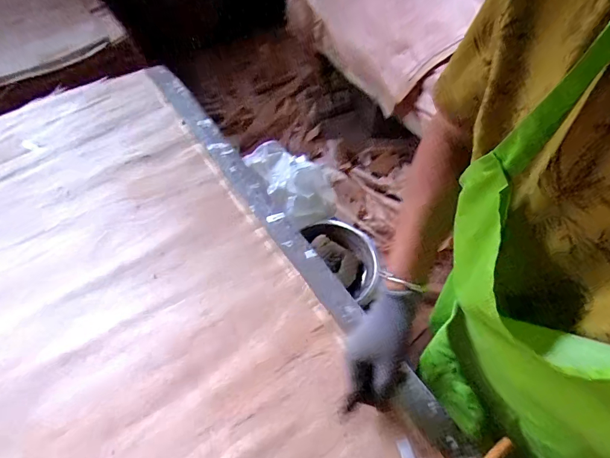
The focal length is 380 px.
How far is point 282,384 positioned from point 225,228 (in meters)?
0.277

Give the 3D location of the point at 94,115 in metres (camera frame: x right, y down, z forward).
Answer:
(-0.470, -0.254, 0.861)

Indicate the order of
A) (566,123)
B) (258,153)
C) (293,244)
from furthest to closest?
1. (258,153)
2. (293,244)
3. (566,123)

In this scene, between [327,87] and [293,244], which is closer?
[293,244]

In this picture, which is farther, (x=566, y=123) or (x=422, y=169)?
(x=422, y=169)

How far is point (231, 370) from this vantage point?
500 mm

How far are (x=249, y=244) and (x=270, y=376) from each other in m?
0.220

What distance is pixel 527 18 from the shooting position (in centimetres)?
23.8

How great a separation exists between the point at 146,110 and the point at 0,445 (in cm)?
65.6

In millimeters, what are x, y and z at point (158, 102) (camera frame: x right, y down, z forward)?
(-335, -291, 882)

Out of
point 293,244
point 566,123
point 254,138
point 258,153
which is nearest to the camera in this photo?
point 566,123

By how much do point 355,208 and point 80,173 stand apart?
1058 mm

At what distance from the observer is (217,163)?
2.452 ft

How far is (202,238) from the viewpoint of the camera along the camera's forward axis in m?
0.638

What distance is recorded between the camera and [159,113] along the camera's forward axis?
84.1 centimetres

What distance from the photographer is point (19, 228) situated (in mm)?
655

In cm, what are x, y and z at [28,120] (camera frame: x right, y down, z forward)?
(-60.7, -23.8, 84.5)

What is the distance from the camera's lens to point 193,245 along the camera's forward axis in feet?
2.060

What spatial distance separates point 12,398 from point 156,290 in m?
0.213

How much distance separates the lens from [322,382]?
1.598 feet

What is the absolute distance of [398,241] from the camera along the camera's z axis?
1.497m

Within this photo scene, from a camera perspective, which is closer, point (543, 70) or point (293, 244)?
point (543, 70)

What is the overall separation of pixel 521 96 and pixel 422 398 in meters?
0.364
